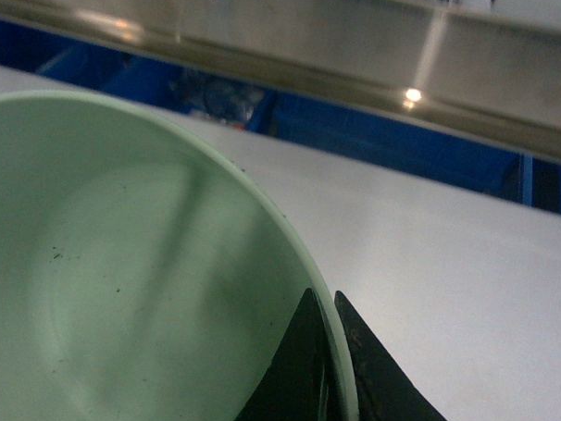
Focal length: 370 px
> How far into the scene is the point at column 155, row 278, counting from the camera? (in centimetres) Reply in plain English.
The depth is 12.1 centimeters.
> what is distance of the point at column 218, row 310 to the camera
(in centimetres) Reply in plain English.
I'd estimate 11.6 centimeters.
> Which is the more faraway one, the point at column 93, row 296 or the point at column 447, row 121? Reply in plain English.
It's the point at column 447, row 121.
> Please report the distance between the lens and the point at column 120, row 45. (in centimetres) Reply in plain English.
It's about 37.7 centimeters away.
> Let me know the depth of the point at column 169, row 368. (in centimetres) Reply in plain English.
Maybe 12.1 centimeters.
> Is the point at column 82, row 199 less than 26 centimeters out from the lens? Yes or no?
yes
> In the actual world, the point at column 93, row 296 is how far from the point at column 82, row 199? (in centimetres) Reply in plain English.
It comes to 3.4 centimeters.
